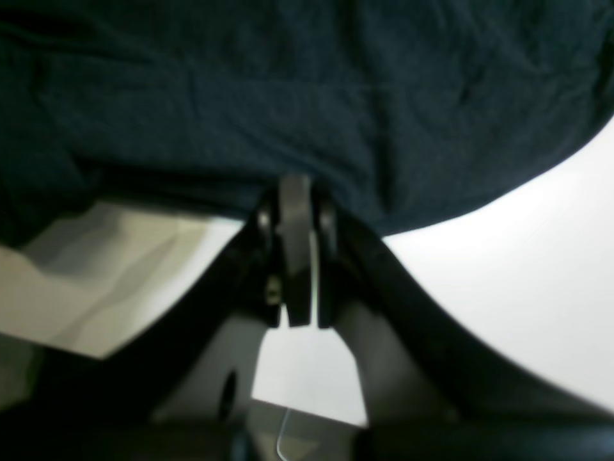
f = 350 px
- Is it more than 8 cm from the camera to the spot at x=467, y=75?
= yes
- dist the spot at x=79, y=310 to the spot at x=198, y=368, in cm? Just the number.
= 11.8
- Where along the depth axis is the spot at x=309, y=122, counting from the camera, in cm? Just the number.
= 15.2
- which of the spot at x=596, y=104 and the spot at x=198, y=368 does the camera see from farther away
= spot at x=596, y=104
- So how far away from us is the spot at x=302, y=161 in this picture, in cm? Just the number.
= 15.2
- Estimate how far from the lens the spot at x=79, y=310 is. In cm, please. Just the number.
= 14.4
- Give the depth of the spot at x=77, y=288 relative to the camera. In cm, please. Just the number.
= 14.2
